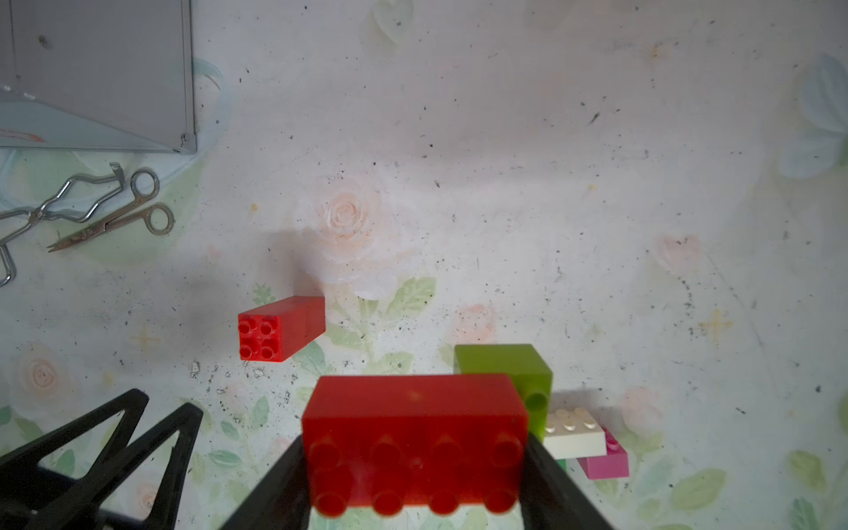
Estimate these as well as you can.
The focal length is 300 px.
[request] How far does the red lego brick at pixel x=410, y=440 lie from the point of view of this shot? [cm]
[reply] That's 8.3 centimeters.
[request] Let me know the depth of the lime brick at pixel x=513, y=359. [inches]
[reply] About 4.4 inches from the camera.
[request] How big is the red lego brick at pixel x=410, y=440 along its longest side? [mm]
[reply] Roughly 62 millimeters at its longest.
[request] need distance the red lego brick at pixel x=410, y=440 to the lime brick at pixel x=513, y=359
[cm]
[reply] 5.1 centimeters or so.
